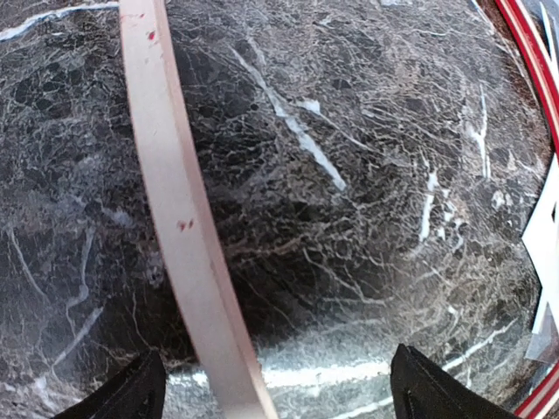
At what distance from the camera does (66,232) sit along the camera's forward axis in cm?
10.8

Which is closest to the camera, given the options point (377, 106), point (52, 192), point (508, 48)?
point (52, 192)

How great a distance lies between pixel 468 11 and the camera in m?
0.172

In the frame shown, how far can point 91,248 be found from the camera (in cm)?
11.1

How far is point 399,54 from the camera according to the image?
0.489ft

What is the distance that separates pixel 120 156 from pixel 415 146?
146mm

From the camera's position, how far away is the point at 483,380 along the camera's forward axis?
0.158m

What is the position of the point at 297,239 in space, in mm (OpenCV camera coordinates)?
(11, 13, 130)

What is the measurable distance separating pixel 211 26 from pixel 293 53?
0.042 m

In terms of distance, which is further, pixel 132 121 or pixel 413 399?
pixel 132 121

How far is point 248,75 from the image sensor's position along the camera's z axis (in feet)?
0.421

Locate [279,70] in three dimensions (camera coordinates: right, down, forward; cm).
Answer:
(0.4, -6.7, 13.2)

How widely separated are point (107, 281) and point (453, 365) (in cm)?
20.3

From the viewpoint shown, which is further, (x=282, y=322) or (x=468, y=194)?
(x=468, y=194)

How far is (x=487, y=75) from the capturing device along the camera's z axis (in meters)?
0.169

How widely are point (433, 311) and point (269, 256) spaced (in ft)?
0.334

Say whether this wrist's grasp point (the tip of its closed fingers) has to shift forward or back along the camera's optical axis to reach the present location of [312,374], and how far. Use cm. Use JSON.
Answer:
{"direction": "forward", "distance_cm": 3.7}

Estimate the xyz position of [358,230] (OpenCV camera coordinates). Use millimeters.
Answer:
(41, 9, 137)

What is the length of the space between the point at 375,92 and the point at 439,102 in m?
0.049

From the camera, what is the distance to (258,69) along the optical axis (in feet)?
0.425

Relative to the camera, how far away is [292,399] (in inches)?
4.99

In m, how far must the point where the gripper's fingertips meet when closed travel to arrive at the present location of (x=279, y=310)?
0.036

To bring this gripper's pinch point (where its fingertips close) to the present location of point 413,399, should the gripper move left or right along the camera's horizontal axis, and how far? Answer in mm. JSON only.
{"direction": "right", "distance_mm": 43}

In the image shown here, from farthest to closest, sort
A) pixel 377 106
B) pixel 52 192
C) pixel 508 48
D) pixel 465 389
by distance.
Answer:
pixel 508 48, pixel 377 106, pixel 52 192, pixel 465 389

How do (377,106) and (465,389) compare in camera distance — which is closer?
(465,389)

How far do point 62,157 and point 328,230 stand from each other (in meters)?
0.125

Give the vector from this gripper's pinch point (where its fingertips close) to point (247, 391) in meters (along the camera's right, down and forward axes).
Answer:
(-0.013, 0.021, 0.017)
